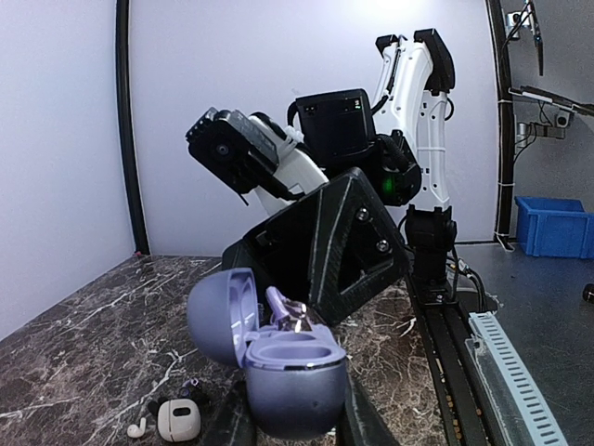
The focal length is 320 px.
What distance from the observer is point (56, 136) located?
1.909 ft

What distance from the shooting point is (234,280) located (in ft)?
0.335

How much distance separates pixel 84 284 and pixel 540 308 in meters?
0.966

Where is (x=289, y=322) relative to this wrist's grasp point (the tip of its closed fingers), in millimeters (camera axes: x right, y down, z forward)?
(-3, -22, 10)

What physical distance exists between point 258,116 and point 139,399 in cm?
34.2

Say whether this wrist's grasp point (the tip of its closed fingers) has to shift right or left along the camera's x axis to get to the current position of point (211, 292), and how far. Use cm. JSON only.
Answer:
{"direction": "left", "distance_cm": 2.6}

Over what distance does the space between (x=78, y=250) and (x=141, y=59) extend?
557 mm

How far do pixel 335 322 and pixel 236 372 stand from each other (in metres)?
0.295

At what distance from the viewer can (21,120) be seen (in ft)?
1.574

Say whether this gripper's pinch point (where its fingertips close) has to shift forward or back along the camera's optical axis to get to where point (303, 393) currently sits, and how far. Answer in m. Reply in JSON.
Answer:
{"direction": "back", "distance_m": 0.025}

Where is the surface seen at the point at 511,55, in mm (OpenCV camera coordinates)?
(557, -423, 583)

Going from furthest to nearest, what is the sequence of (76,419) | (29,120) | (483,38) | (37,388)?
(483,38) > (29,120) > (37,388) > (76,419)

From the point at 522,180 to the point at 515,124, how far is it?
0.162 meters

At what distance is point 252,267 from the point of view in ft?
0.671

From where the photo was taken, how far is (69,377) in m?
0.334

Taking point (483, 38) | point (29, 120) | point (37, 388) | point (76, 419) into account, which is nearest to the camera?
point (76, 419)

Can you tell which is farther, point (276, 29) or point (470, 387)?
point (276, 29)

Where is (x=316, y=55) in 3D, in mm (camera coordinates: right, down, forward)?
(64, -404, 687)

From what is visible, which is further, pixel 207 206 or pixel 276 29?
pixel 207 206

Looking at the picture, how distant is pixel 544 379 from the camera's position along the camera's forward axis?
0.858 ft

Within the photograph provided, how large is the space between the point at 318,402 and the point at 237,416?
2.2 centimetres

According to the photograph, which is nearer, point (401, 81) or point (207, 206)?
point (401, 81)

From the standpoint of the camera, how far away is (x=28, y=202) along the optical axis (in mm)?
514

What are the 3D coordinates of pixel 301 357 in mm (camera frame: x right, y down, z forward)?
(3, 35, 78)

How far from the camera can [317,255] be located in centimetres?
13.9

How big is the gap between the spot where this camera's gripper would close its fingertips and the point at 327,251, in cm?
6.4

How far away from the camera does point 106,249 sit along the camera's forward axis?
2.501 ft
